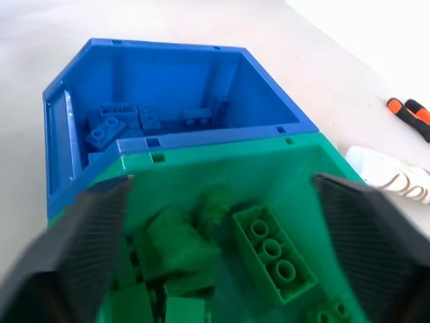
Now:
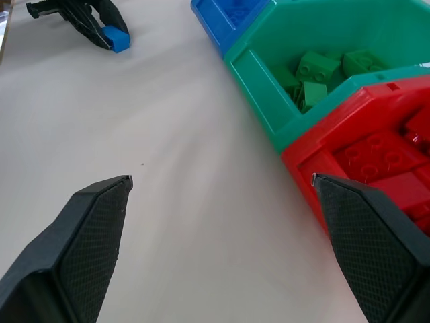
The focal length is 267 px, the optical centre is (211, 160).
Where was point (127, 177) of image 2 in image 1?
on the gripper
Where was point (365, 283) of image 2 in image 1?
on the gripper
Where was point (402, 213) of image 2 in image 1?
on the gripper
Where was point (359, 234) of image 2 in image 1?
on the gripper
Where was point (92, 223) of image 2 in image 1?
on the gripper
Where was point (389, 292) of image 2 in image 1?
on the gripper
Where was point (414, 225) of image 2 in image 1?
on the gripper
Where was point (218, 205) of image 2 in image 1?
out of view
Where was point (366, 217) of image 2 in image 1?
on the gripper
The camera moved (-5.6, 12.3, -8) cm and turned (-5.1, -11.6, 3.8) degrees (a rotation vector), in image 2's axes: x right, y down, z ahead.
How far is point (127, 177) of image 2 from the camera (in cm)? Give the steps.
Match in image 1: it moves with the camera, so can't triangulate
Estimated depth ≈ 10.0 cm
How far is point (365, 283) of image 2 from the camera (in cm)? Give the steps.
Match in image 1: it moves with the camera, so can't triangulate
Estimated depth ≈ 7.0 cm
